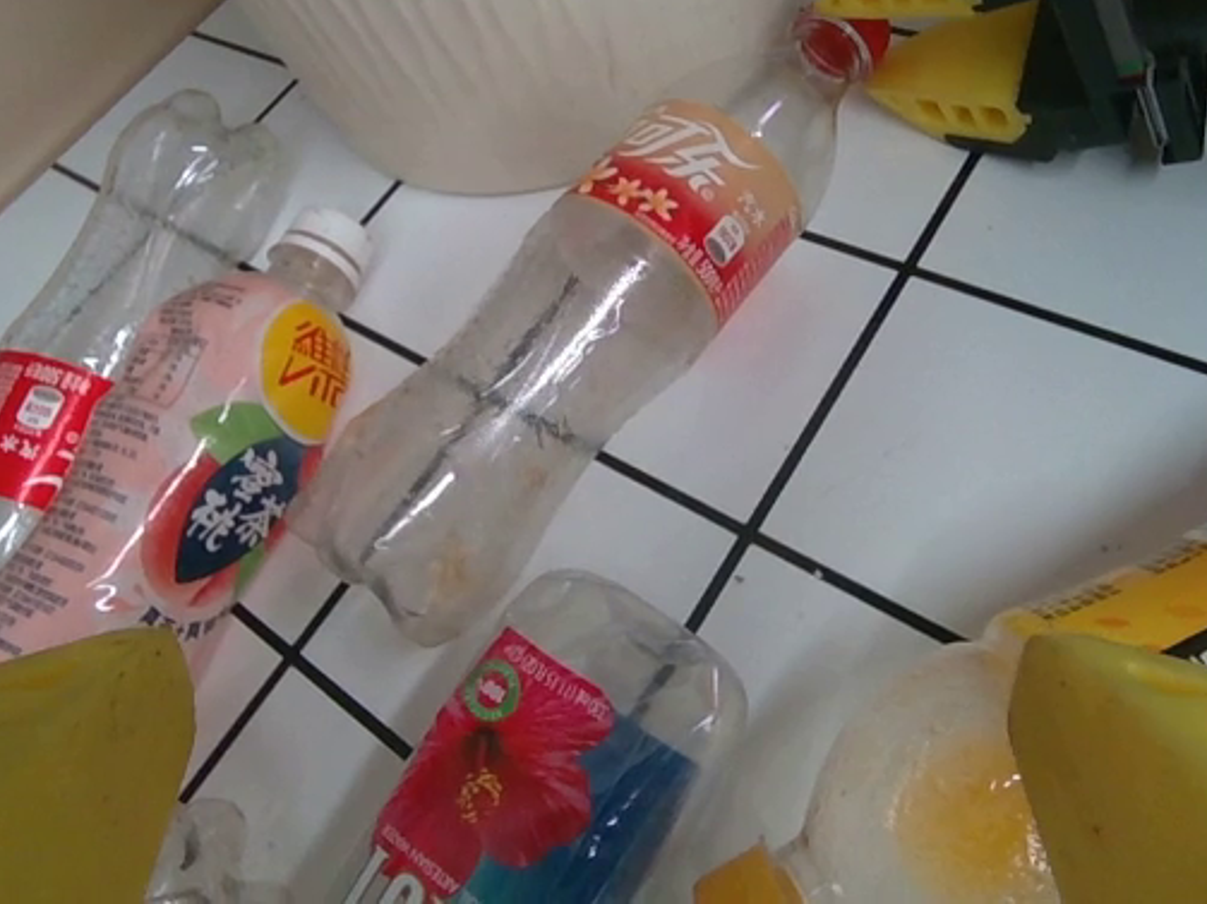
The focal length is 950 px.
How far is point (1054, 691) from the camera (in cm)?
8.6
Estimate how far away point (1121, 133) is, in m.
0.270
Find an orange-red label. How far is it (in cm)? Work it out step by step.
Position in the image: (692, 202)
Endpoints: (631, 132), (771, 260)
Span in pixels = √((771 − 631)² + (260 − 132)²) = 190 px
Physical span ≈ 5.5 cm
Distance = focal length × physical span / span in pixels = 950 × 5.5 / 190 = 27.5 cm
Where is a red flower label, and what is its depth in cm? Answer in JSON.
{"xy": [543, 761], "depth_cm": 19.6}
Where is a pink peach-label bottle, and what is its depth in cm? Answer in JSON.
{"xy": [219, 473], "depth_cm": 26.5}
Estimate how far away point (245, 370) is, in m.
0.273
